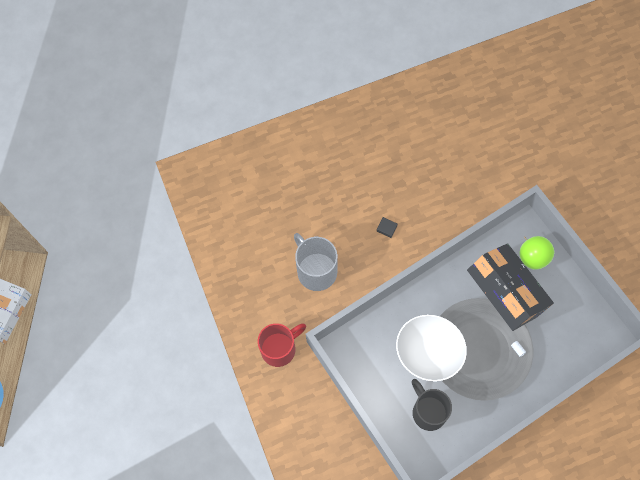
(1) Compute the norm of the vector from the plate at column 488, row 351 to the mug at column 278, row 343. Report lengths in m. Return JSON.
Solution: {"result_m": 0.45}
(2) I'd like the distance from the camera to the plate at column 488, row 351. Report lengths in m. Return JSON.
Solution: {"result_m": 1.91}
(3) The point at column 27, row 80 vs the point at column 309, row 376, which is nearer the lens? Return JSON.
Solution: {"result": "point at column 309, row 376"}
(4) Which is the far one, the point at column 613, row 18 or the box at column 510, row 286? Return JSON.
Solution: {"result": "point at column 613, row 18"}
(5) What depth would a depth sensor at the camera report for the mug at column 278, row 343 (m)? Return JSON.
Solution: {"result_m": 1.93}
(6) Range to the point at column 346, row 459 (m)? Return JSON.
Solution: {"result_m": 1.85}
